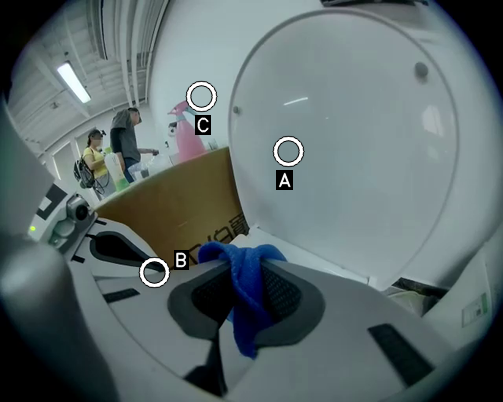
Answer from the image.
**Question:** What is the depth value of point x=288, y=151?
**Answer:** 17.1 centimeters

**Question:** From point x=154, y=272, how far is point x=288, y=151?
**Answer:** 23.8 centimeters

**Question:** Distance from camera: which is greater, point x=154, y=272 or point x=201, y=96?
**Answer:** Point x=201, y=96

